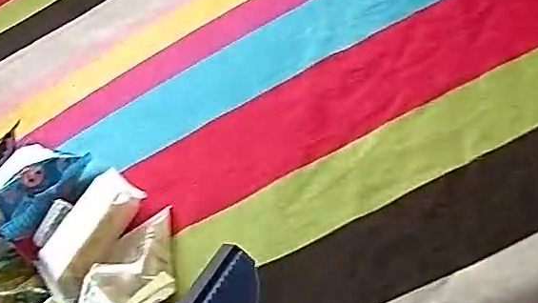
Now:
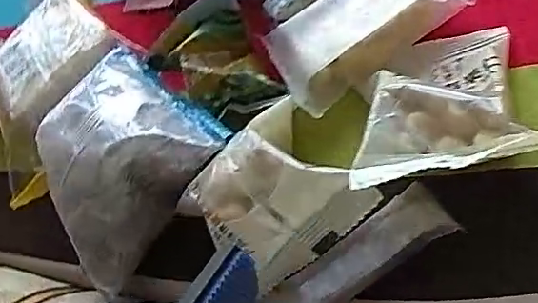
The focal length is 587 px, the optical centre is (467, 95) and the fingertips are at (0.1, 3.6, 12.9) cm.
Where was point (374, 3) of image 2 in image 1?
[86, 218]
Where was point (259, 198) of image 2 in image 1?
out of view
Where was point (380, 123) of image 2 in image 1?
[87, 299]
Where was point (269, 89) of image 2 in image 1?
[42, 295]
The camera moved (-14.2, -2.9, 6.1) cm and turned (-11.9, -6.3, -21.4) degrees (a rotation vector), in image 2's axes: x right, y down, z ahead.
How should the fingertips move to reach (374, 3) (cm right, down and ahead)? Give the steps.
In image 1: (86, 218)
Lens distortion: too large to triangulate
Estimated depth ≈ 22.8 cm
Right of the camera = (x - centre x) · depth / focal length = (374 - 467) · 22.8 / 587 = -3.6 cm
Down from the camera = (y - centre y) · depth / focal length = (3 - 95) · 22.8 / 587 = -3.6 cm
Offset = (right, down, depth) - fingertips = (-3.6, -3.6, 22.8) - (0.1, 3.6, 12.9) = (-3.7, -7.2, 9.9) cm
Between the fingers? no
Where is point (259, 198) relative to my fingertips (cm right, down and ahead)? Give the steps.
In image 1: out of view, so can't triangulate
Estimated depth ≈ 17.4 cm
Right of the camera ≈ -6.5 cm
Down from the camera ≈ 3.2 cm
Offset = (right, down, depth) - fingertips = (-6.5, 3.2, 17.4) - (0.1, 3.6, 12.9) = (-6.6, -0.4, 4.5) cm
Between the fingers? no
